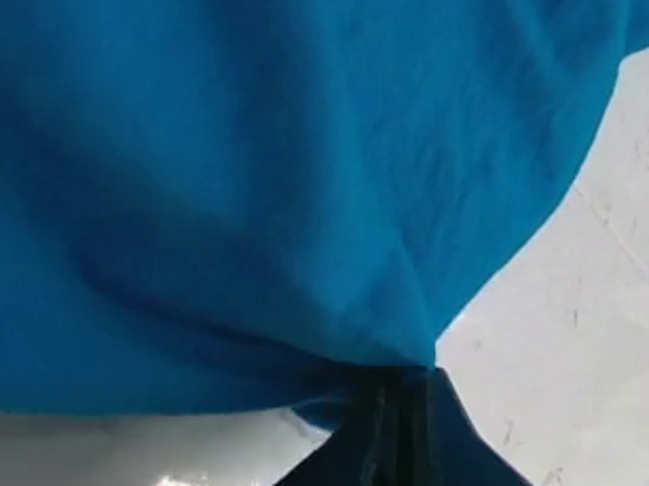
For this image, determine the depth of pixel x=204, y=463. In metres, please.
0.143 metres
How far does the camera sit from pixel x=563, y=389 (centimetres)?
22.8 centimetres
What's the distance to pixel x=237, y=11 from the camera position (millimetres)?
116 millimetres
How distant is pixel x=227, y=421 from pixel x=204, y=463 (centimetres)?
0.8 centimetres
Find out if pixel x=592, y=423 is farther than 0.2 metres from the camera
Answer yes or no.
yes
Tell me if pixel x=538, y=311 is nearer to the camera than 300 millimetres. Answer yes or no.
yes
